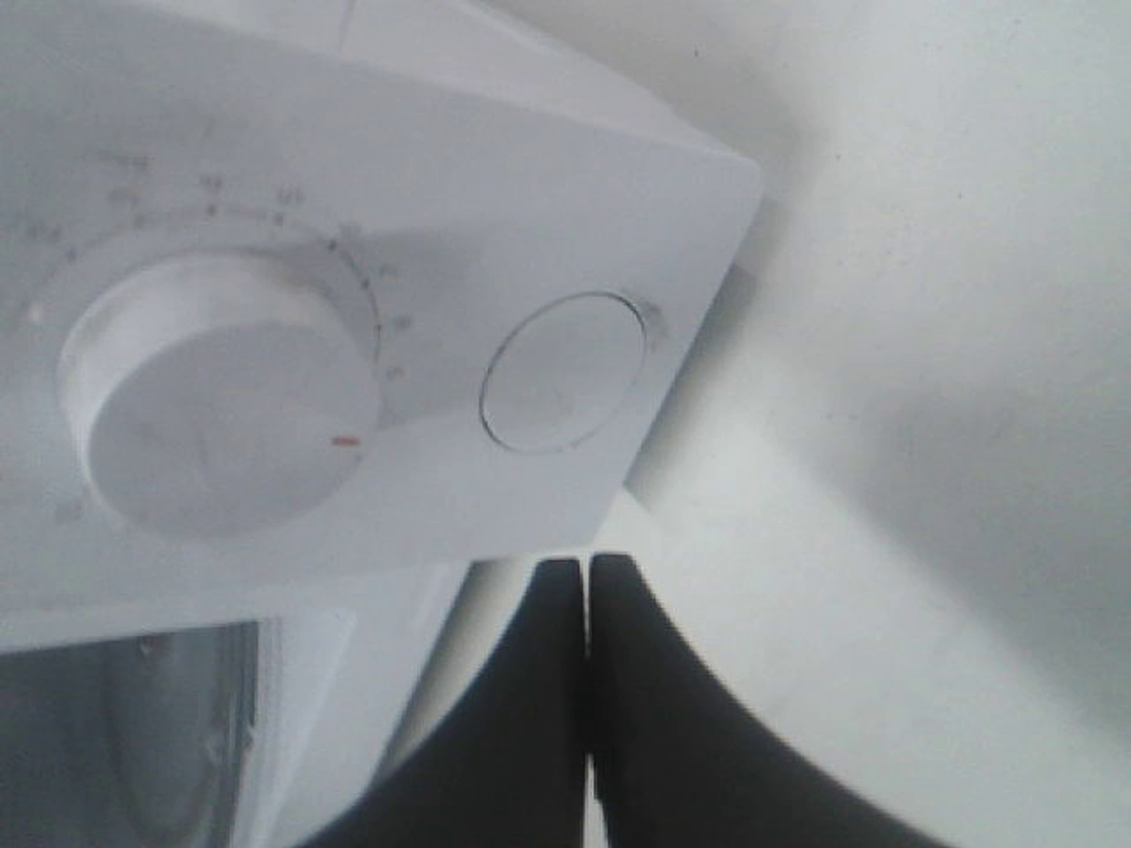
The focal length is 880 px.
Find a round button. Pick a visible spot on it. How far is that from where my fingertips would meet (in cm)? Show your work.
Where the fingertips would meet: at (567, 620), depth ≈ 12.0 cm
Round button: at (566, 371), depth ≈ 15.7 cm
Forward = object depth − fingertip depth = 15.7 − 12.0 = 3.7 cm
Right of the fingertips ≈ 0.0 cm
Down from the fingertips ≈ -3.5 cm
Straight-line distance = √(forward² + right² + down²) = √(3.7² + 0.0² + (-3.5)²) = 5.1 cm
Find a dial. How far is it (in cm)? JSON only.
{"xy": [221, 398], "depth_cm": 11.0}
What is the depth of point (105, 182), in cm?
10.3
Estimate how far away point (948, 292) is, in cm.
15.2
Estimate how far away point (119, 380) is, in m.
0.10
